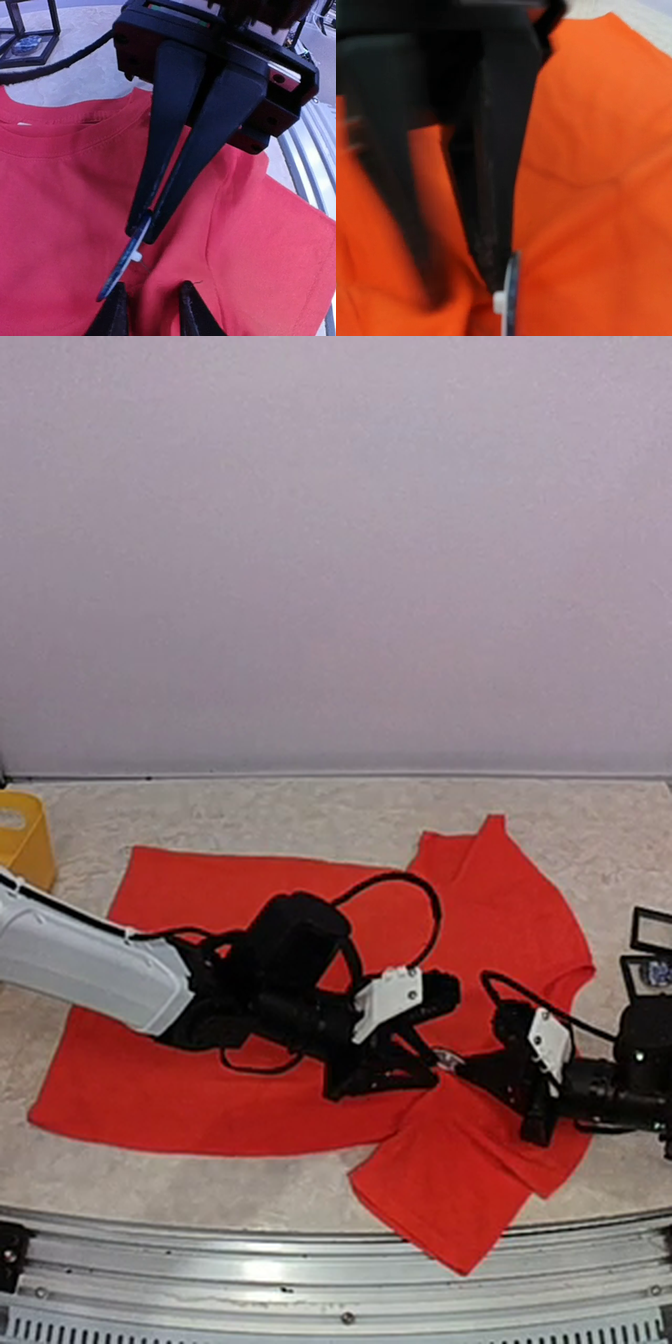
Q: Tell me how much farther the gripper must advance to line up with the clothing near column 29, row 209. Use millimeters. No need to be exact.
A: approx. 70 millimeters
Q: L/R offset to the clothing near column 29, row 209 from the tips, in millimeters? No need to be exact.
A: left: 86 millimeters
